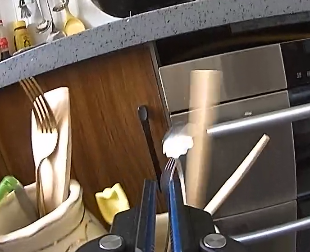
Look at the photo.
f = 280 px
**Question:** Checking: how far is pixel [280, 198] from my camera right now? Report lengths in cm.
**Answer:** I'd say 46.2 cm.

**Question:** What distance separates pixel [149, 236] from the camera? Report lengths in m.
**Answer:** About 0.085 m.

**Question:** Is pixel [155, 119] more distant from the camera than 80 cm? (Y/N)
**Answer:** N.

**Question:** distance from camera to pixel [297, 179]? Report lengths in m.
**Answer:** Depth: 0.453 m.

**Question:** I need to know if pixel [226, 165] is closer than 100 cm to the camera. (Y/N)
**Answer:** Y.

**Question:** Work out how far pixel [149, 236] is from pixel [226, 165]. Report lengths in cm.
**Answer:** About 39.0 cm apart.

